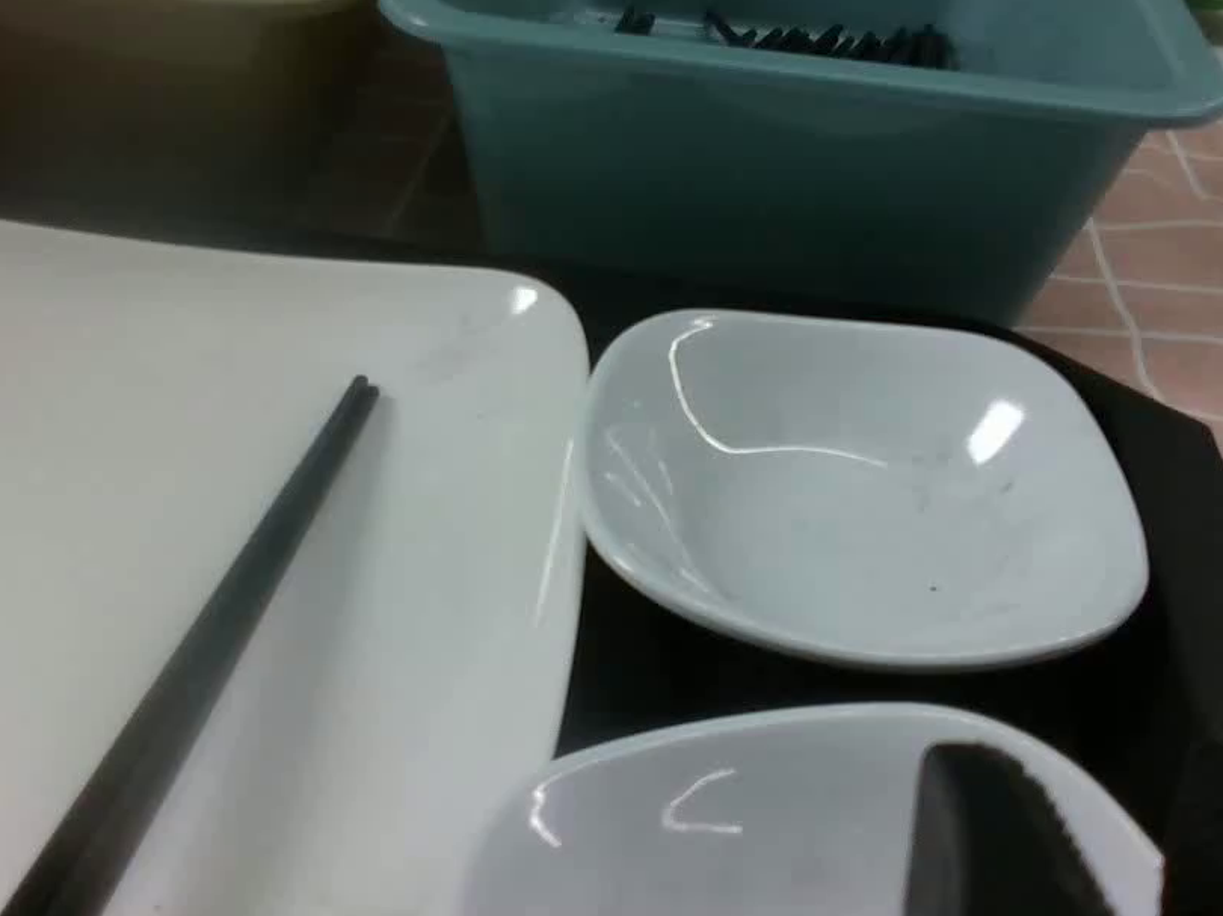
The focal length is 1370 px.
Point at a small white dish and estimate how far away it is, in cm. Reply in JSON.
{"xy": [852, 479], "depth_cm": 36.1}
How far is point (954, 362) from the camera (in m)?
0.37
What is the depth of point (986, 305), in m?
0.42
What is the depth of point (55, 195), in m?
0.42
